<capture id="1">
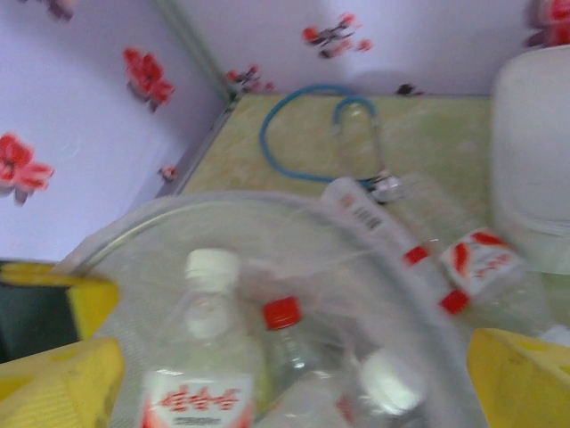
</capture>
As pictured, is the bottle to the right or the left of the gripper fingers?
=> right
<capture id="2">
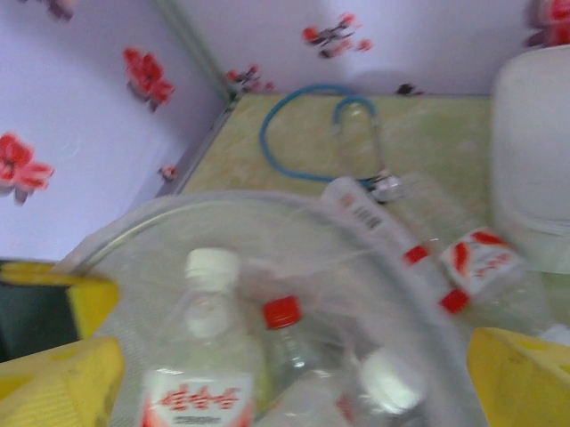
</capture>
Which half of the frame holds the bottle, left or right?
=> right
